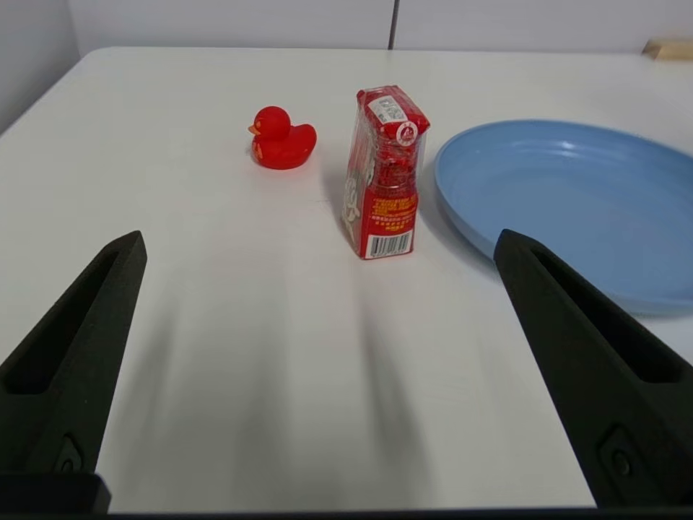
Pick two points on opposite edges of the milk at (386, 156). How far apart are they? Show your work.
Real span ~ 9.9 cm
Edge pixels: (373, 258), (396, 85)
Apparent span = sqrt((396 - 373)**2 + (258 - 85)**2) = 175 px
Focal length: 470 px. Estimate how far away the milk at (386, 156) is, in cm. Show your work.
Distance from the camera = focal length * real span / apparent span = 470 * 9.9 / 175 = 26.6 cm
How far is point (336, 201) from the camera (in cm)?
33.0
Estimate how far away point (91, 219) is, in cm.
31.2
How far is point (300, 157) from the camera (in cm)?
35.7
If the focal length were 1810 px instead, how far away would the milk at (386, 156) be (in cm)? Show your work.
Distance from the camera = focal length * real span / apparent span = 1810 * 9.9 / 175 = 102.4 cm
